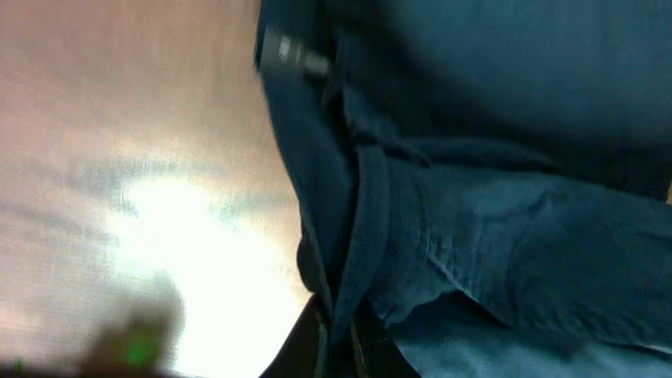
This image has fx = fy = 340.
point (158, 147) observed depth:
26 centimeters
point (3, 300) z distance from camera:
25 centimeters
distance between point (166, 48) and point (158, 147):
7 centimeters
point (289, 221) camera distance:
30 centimeters
point (50, 68) range from camera:
23 centimeters
lens-to-point (107, 342) distance:
28 centimeters
